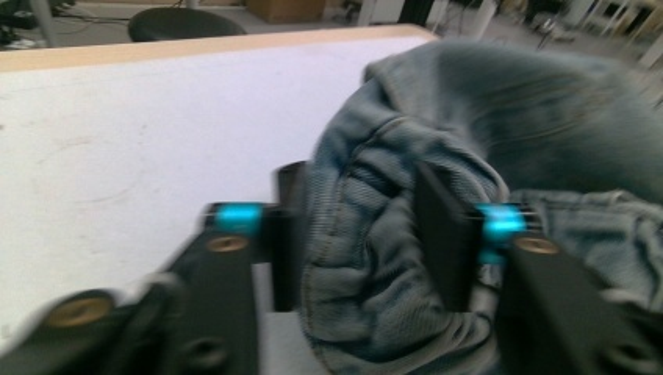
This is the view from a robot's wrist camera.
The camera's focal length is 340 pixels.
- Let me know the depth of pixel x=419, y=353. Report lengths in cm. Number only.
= 9.9
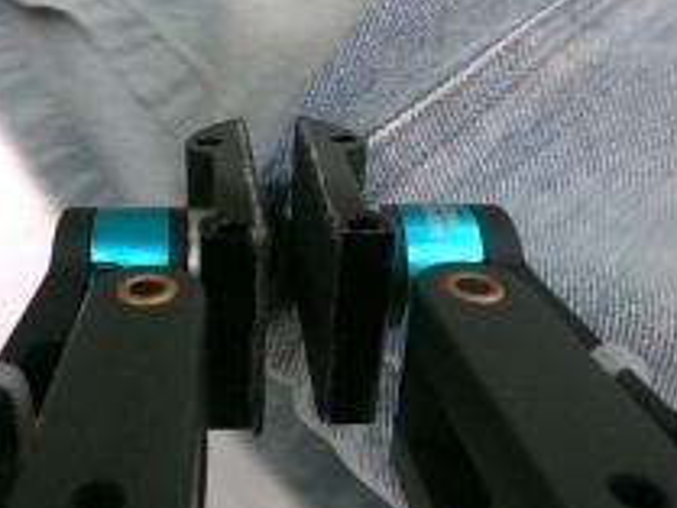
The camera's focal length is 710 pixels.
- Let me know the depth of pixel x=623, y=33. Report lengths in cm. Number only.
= 19.0
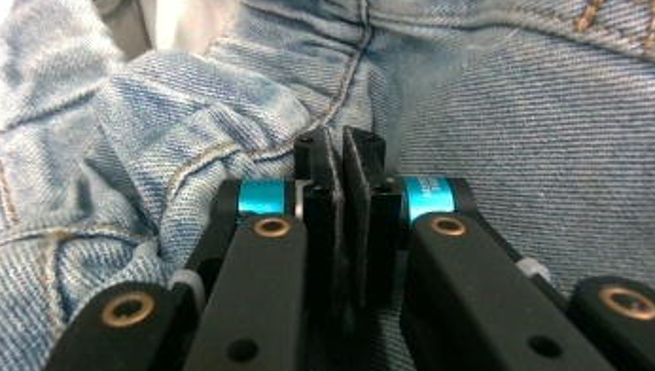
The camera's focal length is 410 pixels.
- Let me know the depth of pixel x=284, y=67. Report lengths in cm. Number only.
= 14.1
